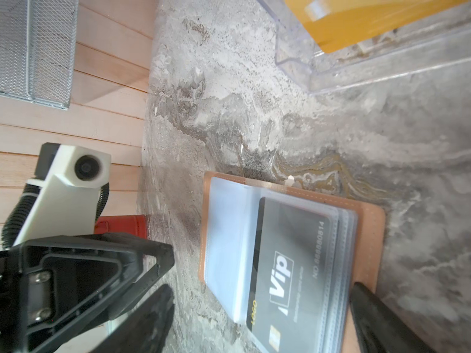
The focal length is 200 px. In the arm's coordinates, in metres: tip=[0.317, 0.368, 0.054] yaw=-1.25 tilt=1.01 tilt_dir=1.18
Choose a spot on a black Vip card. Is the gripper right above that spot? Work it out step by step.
Black Vip card: at (286, 277)
Going straight down, the gripper lands at: (296, 281)
Offset right in the image ≈ -0.007 m
Offset up in the image ≈ 0.000 m
Image right, in the arm's axes = (cos(yaw), sin(yaw)) = (cos(-1.25), sin(-1.25)) = (0.315, -0.949)
Image up, in the arm's axes = (-sin(yaw), cos(yaw)) = (0.949, 0.315)
Move = offset right * image right + offset up * image up = -0.007 * (0.315, -0.949) + 0.000 * (0.949, 0.315) = (-0.002, 0.007) m
New position = tip + move = (0.317, 0.368) + (-0.002, 0.007) = (0.315, 0.375) m
Distance to move = sqrt((-0.002)^2 + 0.007^2) = 0.007 m
Lined up (within 0.02 m)? 0.007 < 0.02, so yes
